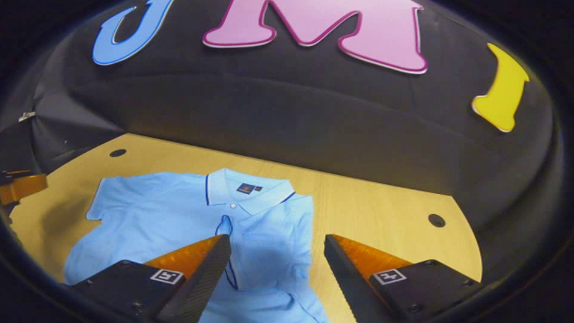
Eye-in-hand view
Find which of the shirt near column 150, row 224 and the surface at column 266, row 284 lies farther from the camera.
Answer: The shirt near column 150, row 224.
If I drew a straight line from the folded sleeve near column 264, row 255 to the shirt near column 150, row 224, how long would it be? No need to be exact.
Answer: About 20 centimeters.
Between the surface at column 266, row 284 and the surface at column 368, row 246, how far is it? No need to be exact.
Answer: About 16 centimeters.
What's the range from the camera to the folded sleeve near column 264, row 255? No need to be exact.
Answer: About 23 centimeters.
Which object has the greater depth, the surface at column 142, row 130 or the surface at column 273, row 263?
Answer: The surface at column 142, row 130.
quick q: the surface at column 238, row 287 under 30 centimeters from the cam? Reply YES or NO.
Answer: YES.
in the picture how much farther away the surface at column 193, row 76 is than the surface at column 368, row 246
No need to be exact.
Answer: About 19 centimeters.
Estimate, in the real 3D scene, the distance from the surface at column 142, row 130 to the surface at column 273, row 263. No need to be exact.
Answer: About 62 centimeters.
